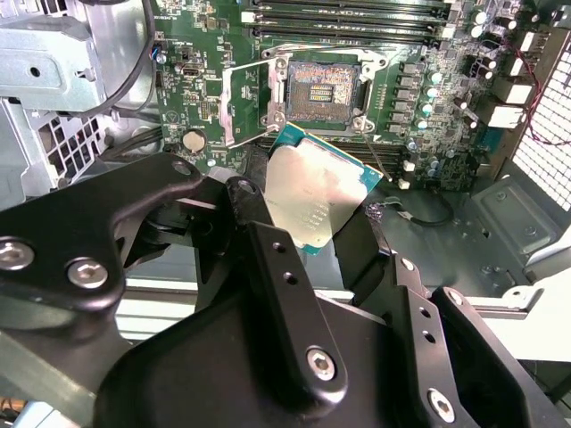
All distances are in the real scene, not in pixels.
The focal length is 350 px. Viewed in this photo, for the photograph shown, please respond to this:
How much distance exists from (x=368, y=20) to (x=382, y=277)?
0.230 m

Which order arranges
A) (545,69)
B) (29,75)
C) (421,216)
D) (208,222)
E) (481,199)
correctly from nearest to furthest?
(208,222), (29,75), (545,69), (481,199), (421,216)

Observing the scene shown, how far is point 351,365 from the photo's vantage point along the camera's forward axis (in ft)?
0.243

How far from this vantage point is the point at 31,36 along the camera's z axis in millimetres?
208

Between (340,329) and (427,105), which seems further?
(427,105)

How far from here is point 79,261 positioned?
0.063 m

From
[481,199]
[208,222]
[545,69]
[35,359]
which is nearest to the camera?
[35,359]

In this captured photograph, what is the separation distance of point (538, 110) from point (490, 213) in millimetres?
86

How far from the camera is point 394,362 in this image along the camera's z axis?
80mm

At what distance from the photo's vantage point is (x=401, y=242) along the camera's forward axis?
0.298m

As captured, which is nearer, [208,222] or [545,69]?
[208,222]

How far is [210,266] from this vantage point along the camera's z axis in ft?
0.353

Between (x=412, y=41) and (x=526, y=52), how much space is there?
0.085 m

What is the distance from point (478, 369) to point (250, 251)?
0.225ft

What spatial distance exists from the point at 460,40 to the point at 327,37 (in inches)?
4.16

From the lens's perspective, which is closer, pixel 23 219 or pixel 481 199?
pixel 23 219

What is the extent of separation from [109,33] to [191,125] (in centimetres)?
9.8

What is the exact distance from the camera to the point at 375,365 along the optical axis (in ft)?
0.253

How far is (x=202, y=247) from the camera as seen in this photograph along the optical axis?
0.109 meters

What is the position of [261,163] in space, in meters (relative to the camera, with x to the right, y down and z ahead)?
(-0.008, -0.018, 0.133)

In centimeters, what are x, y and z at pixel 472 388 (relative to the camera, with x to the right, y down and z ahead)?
(5.0, 4.7, 9.3)

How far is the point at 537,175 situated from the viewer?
0.870ft

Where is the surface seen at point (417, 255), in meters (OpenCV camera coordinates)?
(0.108, 0.035, 0.285)
